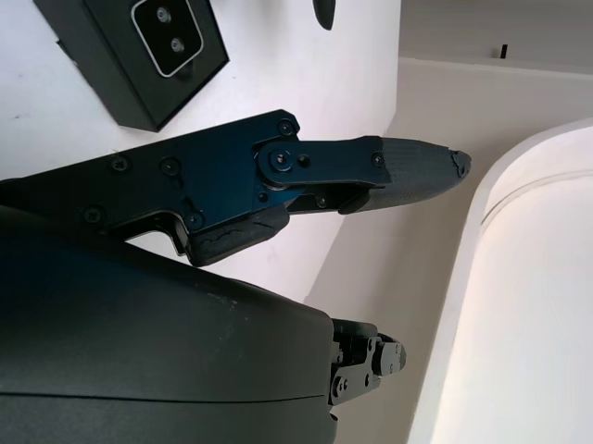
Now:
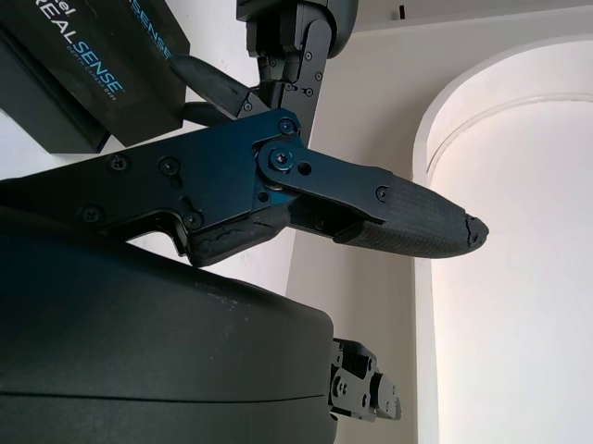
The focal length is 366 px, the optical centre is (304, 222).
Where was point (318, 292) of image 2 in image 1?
[339, 310]
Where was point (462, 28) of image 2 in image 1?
[565, 80]
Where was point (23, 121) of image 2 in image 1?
[101, 91]
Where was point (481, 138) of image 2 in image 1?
[553, 200]
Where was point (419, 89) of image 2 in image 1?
[499, 133]
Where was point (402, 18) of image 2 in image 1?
[502, 57]
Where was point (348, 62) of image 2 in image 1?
[433, 90]
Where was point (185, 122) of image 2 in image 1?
hidden
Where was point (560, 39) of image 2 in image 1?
out of view
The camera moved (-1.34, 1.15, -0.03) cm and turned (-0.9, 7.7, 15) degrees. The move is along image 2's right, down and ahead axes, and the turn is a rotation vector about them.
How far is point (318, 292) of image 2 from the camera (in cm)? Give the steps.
Same point in image 1: (339, 310)
Lens distortion: small
With the camera's turn undone = (339, 310) rotated by (0.9, -7.7, -15) degrees = (311, 298)
Shift in x = 311 - 318 = -7 px, too small to triangulate
Depth ≈ 73.4 cm
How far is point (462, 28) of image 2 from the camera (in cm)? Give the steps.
Same point in image 1: (565, 80)
Lens distortion: small
With the camera's turn undone = (565, 80) rotated by (0.9, -7.7, -15) degrees = (457, 32)
Shift in x = 457 - 462 = -5 px, too small to triangulate
Depth ≈ 92.4 cm
